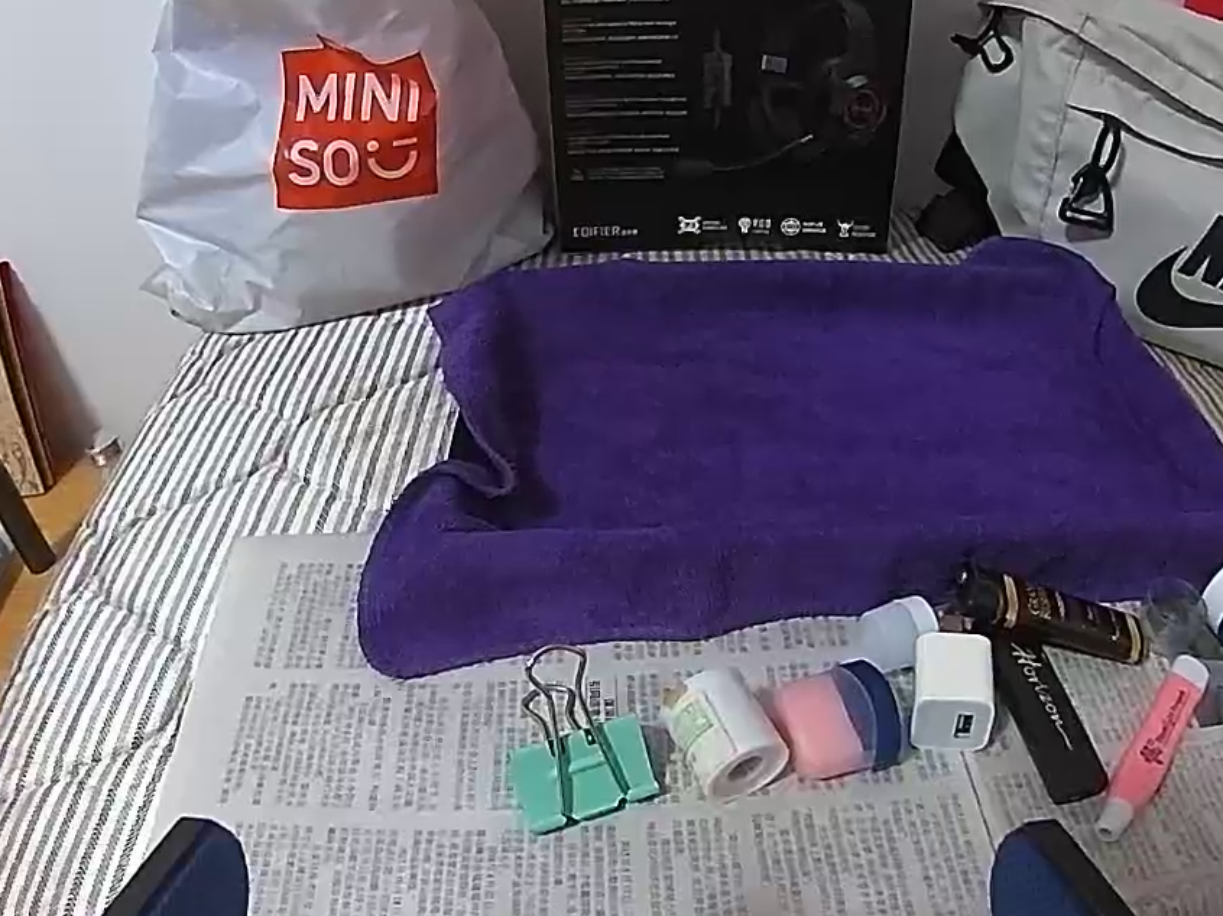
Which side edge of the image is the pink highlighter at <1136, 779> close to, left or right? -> Right.
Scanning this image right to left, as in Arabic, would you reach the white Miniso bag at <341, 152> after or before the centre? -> After.
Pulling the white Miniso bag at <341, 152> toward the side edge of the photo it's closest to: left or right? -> Left.
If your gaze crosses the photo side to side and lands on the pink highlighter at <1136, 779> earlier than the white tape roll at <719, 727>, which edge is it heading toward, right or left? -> Left.
